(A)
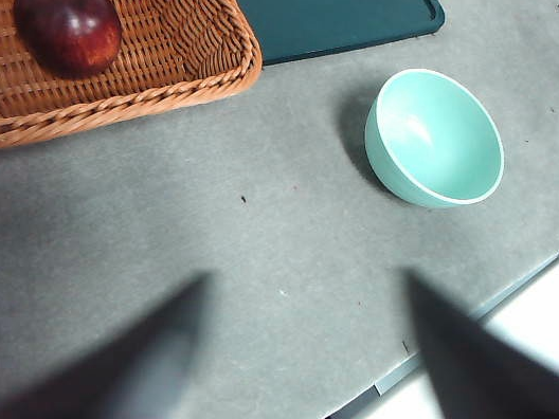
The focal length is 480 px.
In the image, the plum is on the left.
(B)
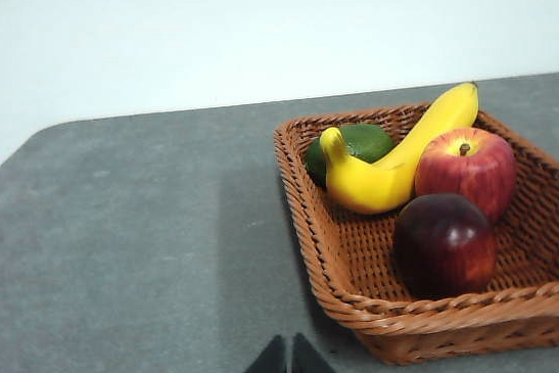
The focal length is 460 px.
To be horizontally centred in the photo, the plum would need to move left.
